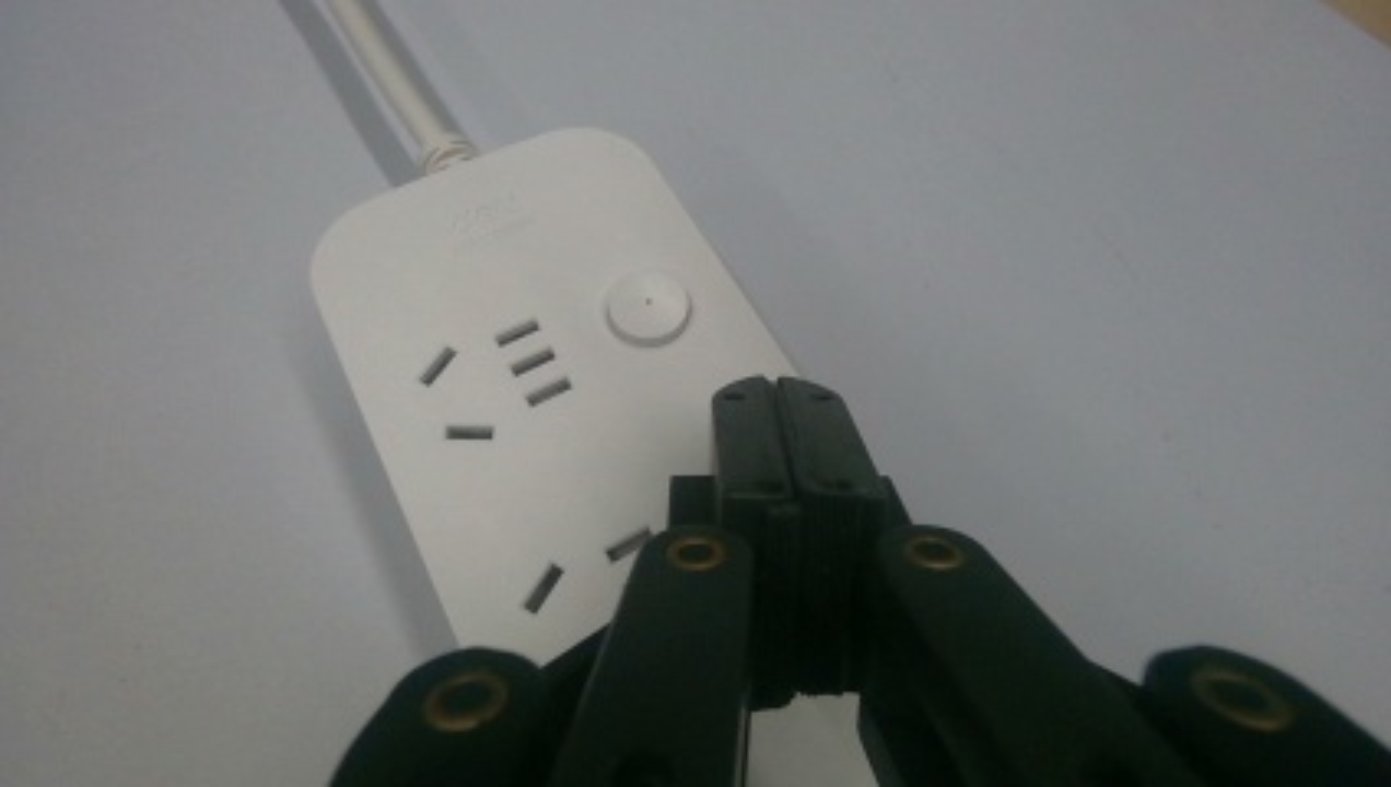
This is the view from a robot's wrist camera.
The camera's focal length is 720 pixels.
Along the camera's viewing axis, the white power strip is 0.13 m out.
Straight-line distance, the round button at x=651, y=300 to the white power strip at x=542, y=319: 0.02 m.
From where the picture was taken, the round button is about 0.13 m away.
